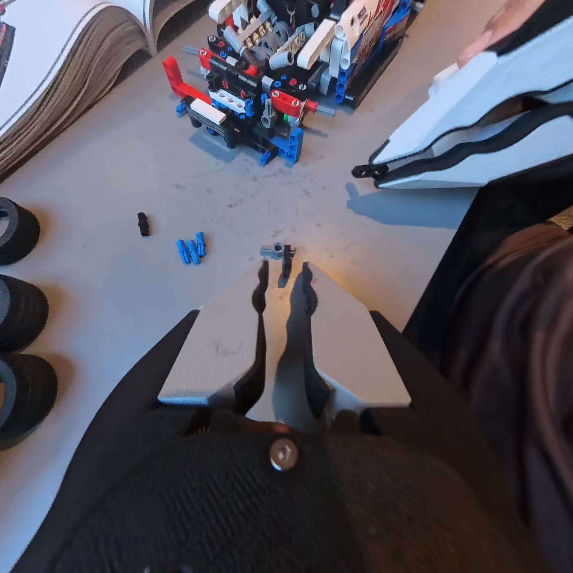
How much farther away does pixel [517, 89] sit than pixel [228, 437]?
6.2 centimeters

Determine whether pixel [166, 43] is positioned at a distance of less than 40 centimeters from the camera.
Yes

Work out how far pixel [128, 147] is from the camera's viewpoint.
18.1 centimeters

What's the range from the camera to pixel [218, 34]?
21.5 centimeters

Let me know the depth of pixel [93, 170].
17.4 centimeters

